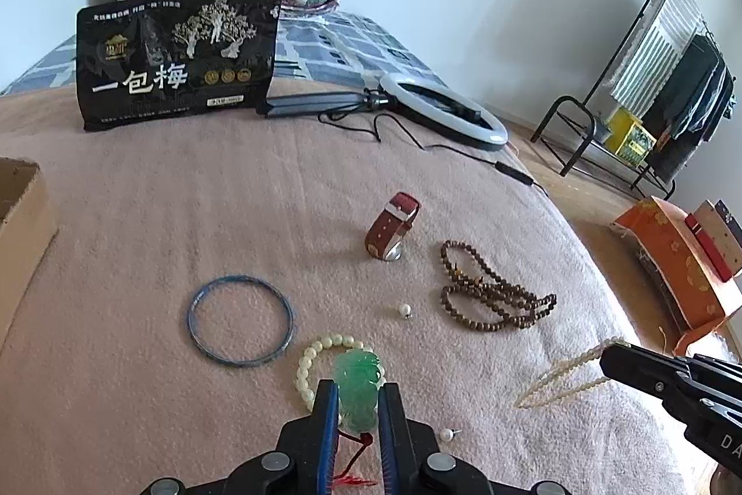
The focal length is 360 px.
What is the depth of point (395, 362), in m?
0.25
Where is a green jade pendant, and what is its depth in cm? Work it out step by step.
Location: (355, 366)
Opposite edges: (357, 349), (357, 433)
Apparent span = 433 - 349 = 84 px
Real span ≈ 2.9 cm
Depth = focal length * real span / apparent span = 360 * 2.9 / 84 = 12.4 cm
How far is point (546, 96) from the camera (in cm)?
170.7
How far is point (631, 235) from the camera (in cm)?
131.3
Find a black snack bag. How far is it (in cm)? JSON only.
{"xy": [184, 53], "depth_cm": 29.4}
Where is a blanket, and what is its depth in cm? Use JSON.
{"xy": [106, 400], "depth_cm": 16.7}
